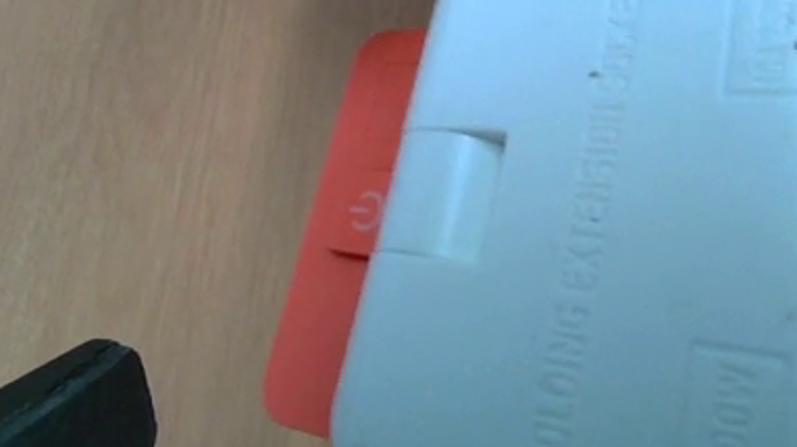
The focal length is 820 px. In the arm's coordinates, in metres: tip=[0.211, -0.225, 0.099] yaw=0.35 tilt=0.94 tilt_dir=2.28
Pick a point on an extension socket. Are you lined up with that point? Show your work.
Extension socket: at (646, 256)
Spot straight below the gripper: (498, 392)
Error right in the picture ≈ 0.023 m
Error up in the picture ≈ 0.011 m
Picture right, in the arm's axes = (cos(yaw), sin(yaw)) = (cos(0.35), sin(0.35)) = (0.939, 0.343)
Picture up, in the arm's axes = (-sin(yaw), cos(yaw)) = (-0.343, 0.939)
Move = error right · picture right + error up · picture up = 0.023 · (0.939, 0.343) + 0.011 · (-0.343, 0.939) = (0.018, 0.018) m
Goal = tip + move = (0.211, -0.225) + (0.018, 0.018) = (0.229, -0.207) m
Distance to move = √(0.018² + 0.018²) = 0.025 m
Lined up (within 0.02 m)? 0.025 ≥ 0.02, so no
